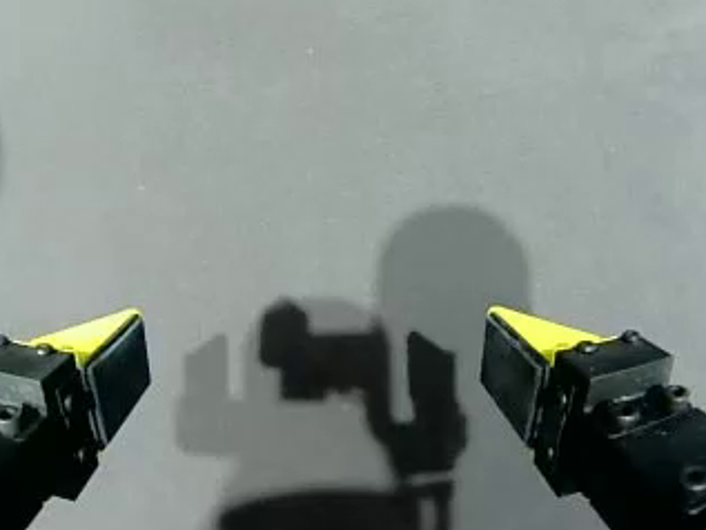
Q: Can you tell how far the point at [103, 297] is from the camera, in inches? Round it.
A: Approx. 9 in.
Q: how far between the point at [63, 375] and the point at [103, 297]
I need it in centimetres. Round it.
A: Approx. 17 cm.
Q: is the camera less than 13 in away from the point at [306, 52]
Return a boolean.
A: True
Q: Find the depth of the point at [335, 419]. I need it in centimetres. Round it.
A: Approx. 22 cm.
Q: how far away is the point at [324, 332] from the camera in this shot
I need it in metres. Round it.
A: Approx. 0.22 m.
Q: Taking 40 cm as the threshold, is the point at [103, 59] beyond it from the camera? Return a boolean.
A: False
